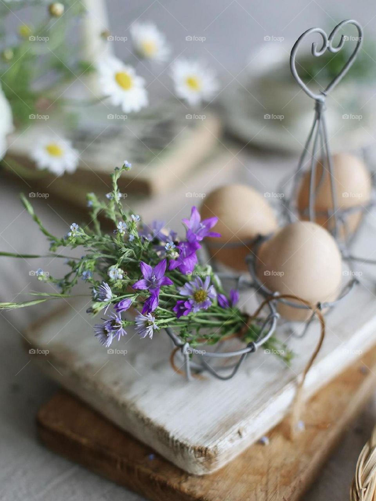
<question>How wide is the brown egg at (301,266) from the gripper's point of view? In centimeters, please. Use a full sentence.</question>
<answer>The physical width of the brown egg at (301,266) comes out to 4.8 cm.</answer>
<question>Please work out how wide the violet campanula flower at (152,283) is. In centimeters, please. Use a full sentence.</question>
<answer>The true width of the violet campanula flower at (152,283) is 2.0 cm.</answer>
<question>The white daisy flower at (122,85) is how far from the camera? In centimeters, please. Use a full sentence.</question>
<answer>The distance between the lens and the white daisy flower at (122,85) is 54.3 cm.</answer>
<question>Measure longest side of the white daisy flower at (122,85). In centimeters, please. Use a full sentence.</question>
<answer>Based on the photo, the length of the white daisy flower at (122,85) is estimated at 4.3 cm.</answer>
